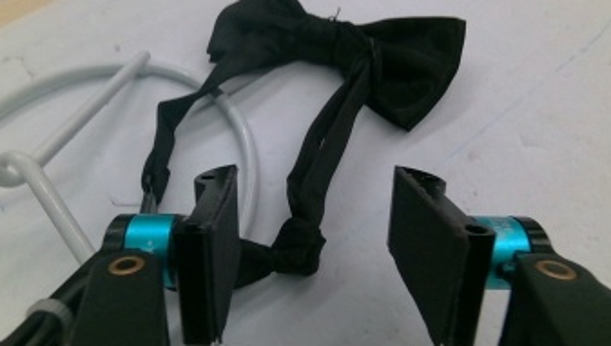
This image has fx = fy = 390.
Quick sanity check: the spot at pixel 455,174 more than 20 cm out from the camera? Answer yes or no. No
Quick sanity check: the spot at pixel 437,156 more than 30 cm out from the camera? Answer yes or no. No
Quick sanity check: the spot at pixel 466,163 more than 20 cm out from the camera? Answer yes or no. No
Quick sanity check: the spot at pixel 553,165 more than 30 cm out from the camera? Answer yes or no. No
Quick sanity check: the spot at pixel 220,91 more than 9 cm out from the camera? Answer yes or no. Yes
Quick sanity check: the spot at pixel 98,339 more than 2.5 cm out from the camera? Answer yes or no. Yes
